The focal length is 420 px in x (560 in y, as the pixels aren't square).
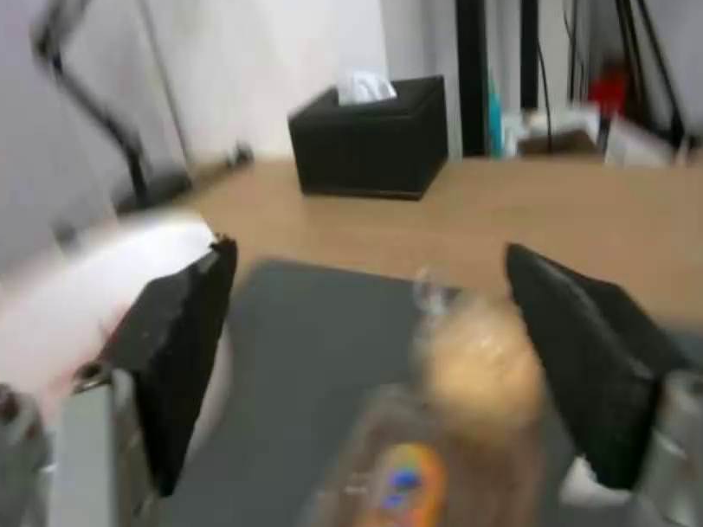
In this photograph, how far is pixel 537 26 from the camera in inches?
43.37

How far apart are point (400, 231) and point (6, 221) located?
88.4 cm

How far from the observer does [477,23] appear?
0.683m

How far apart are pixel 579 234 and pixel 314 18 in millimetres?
468

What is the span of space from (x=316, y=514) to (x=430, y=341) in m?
0.116

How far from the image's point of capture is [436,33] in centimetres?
77.1

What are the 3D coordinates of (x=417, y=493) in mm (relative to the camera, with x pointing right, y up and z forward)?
(40, -104, 254)

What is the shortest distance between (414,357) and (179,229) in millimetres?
242

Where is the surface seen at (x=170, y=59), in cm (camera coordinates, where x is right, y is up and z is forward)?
(-38.3, 32.6, 88.2)

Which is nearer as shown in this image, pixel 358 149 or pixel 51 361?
pixel 51 361

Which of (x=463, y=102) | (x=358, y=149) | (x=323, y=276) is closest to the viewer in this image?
(x=323, y=276)

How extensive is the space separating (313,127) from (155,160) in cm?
53.6

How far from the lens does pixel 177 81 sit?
899mm

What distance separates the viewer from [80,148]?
1.010 meters

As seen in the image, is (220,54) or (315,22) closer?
(315,22)

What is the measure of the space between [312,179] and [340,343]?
0.964 feet

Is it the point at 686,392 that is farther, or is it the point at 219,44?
the point at 219,44

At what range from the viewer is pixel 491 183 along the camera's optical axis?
549 millimetres

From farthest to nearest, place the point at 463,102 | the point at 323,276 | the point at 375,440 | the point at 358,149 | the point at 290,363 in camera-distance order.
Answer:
the point at 463,102 > the point at 358,149 > the point at 323,276 > the point at 290,363 > the point at 375,440

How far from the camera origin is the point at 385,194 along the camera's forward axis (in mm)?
582

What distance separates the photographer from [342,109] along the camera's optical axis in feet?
1.910

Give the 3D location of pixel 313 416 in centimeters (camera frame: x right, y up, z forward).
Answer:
(-3.0, -9.0, 32.9)

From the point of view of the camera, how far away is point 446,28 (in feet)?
2.616
